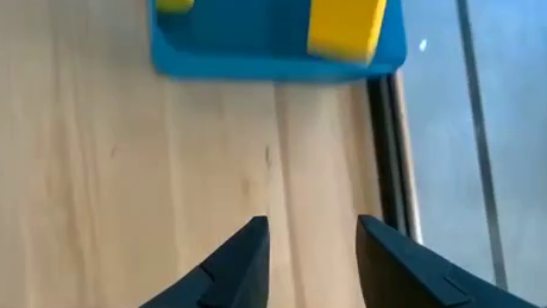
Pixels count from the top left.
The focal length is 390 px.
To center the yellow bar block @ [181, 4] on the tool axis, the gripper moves 0.081 m left and 0.067 m up.
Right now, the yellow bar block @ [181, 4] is 0.227 m from the gripper tips.
